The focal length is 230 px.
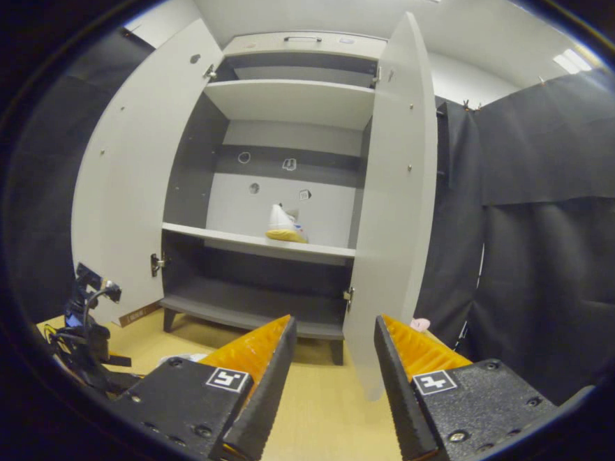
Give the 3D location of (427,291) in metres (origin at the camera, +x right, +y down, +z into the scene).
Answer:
(0.570, 0.339, 0.928)

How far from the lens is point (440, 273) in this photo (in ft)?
3.029

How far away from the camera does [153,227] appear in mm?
426

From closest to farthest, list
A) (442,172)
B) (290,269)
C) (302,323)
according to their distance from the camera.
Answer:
(302,323) < (290,269) < (442,172)

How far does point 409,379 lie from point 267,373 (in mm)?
63

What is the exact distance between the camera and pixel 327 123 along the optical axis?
67.4cm

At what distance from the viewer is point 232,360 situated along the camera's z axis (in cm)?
8.9

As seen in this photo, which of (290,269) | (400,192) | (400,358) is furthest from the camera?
(290,269)

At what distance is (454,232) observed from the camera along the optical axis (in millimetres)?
917

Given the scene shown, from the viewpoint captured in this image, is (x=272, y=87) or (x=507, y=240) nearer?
(x=272, y=87)

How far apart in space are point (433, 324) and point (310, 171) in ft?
3.384

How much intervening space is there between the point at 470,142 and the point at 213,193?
1.319 meters

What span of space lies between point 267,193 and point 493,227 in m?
1.068

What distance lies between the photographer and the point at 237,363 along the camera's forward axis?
0.088 metres

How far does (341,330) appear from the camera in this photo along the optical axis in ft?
1.458

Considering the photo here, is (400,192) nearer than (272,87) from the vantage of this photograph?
Yes

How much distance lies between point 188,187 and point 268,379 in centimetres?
62.5

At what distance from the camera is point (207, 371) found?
6.9 cm

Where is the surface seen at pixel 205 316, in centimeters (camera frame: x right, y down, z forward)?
(-23.0, 21.2, 42.3)

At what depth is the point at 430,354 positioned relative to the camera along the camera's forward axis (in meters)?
0.082

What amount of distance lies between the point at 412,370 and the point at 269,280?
0.669m

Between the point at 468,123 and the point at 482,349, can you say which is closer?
the point at 482,349

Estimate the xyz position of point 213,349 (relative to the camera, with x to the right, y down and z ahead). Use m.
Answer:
(-0.245, 0.330, 0.447)
